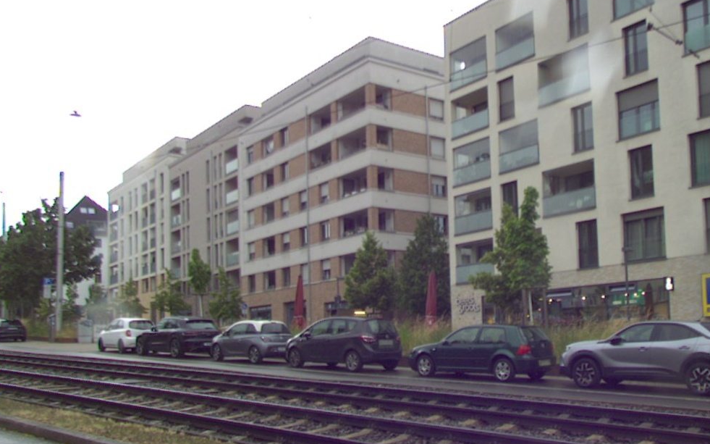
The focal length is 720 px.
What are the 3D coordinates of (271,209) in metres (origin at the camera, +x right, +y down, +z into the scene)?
(-7.30, -1.01, 65.41)

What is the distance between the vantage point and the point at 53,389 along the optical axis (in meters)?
15.3

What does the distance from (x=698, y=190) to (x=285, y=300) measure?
37077mm

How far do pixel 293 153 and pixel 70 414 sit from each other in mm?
51143

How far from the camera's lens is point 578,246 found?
3557cm

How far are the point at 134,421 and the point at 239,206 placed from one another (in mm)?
58849

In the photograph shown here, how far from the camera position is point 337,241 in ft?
177

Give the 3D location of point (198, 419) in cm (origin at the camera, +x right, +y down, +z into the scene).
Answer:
(-240, 294, 1109)

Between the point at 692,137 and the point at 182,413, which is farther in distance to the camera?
the point at 692,137

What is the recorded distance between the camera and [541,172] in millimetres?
37773

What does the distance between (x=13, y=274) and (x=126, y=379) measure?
1433 inches

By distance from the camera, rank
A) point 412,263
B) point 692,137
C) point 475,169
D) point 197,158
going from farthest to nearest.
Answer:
point 197,158 → point 412,263 → point 475,169 → point 692,137

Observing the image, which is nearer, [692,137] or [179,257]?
[692,137]

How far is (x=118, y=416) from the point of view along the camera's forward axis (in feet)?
35.9

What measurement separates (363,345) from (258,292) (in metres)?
44.8

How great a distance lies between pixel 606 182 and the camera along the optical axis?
1345 inches

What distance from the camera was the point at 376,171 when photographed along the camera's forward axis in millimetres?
51391

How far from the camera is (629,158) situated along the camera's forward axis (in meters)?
33.6

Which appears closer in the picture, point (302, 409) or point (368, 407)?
point (302, 409)

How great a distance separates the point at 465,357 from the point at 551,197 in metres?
20.8

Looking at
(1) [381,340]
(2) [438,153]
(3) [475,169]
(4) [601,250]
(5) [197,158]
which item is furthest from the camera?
(5) [197,158]

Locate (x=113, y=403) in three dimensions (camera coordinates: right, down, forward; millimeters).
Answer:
(-4297, 3170, 13025)

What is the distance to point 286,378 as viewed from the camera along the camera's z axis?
63.2 ft
